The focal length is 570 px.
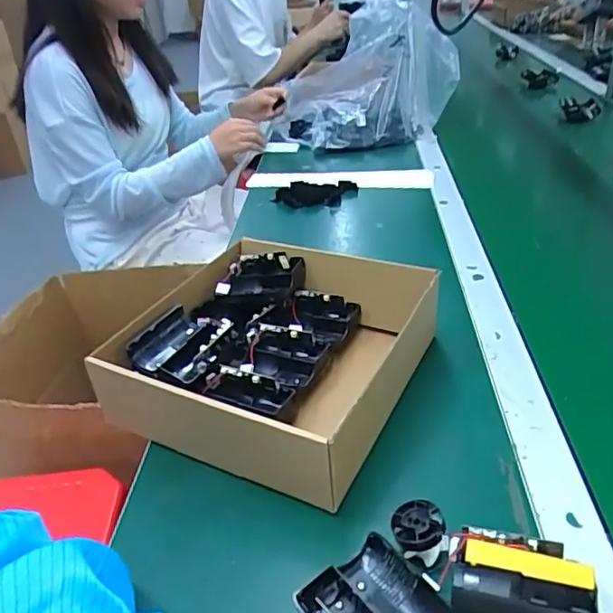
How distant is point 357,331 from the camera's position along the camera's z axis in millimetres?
581

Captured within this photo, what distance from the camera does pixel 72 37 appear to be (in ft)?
3.401

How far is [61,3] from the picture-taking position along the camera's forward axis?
3.282 feet

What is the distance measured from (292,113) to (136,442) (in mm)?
737

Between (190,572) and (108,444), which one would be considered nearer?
(190,572)

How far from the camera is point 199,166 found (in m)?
1.105

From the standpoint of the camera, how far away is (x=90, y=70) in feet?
3.521

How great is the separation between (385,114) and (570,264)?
0.653 m

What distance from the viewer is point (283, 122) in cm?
122.0

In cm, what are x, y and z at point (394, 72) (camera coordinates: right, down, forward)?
(16.7, -44.3, 107.0)

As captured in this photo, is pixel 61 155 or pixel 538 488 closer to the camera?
pixel 538 488

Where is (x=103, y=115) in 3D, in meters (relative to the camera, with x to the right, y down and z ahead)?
(-0.400, -0.377, 1.110)

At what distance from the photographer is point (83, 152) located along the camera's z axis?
3.471 feet

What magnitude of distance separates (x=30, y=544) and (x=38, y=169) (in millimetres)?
1026

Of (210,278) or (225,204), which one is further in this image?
(225,204)

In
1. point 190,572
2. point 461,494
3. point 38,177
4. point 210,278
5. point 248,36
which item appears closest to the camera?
point 190,572

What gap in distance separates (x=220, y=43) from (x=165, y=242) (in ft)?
3.719

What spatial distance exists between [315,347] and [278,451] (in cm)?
14.9

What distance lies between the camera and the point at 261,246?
601mm

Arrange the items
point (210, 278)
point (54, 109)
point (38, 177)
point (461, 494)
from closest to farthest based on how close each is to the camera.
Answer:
point (461, 494)
point (210, 278)
point (54, 109)
point (38, 177)

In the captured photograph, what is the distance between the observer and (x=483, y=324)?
0.574 m

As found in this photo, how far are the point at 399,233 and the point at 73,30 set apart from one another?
0.725 meters

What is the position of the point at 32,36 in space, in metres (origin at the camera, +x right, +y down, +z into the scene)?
(-0.542, -0.533, 1.111)
